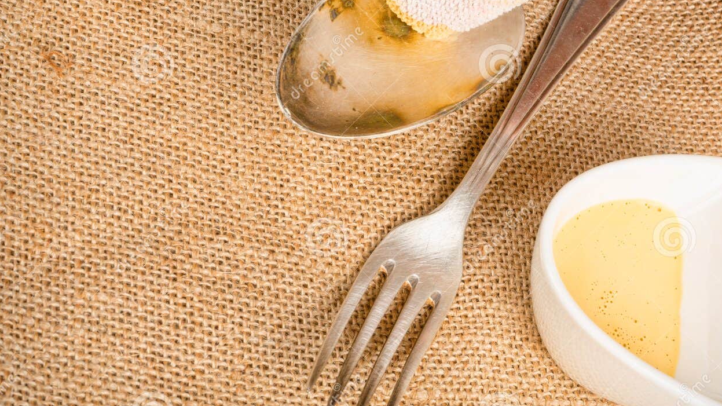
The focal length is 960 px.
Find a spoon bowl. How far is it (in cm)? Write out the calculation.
Pixel: (385, 65)
Endpoints: (278, 74), (517, 55)
Size in the image = √((517 − 278)² + (74 − 55)²) = 240 px
Real size ≈ 7.9 cm
Distance from the camera = focal length × real size / size in the image = 960 × 7.9 / 240 = 31.6 cm
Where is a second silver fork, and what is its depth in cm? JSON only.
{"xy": [444, 227], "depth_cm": 31.1}
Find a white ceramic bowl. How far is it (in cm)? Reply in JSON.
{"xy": [708, 305], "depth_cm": 30.2}
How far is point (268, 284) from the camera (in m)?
0.31
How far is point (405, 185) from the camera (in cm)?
32.4
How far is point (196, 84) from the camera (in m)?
0.32
